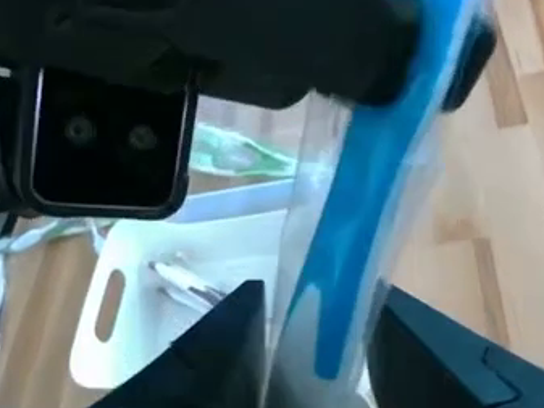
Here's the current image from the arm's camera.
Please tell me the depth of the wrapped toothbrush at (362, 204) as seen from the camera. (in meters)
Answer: 0.069
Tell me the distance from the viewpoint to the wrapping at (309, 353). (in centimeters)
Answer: 7.7
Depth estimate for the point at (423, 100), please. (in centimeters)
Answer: 6.3
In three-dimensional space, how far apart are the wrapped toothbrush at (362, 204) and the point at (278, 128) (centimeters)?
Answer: 45.1
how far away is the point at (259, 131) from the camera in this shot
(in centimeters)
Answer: 52.0
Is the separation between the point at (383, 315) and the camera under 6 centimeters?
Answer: no
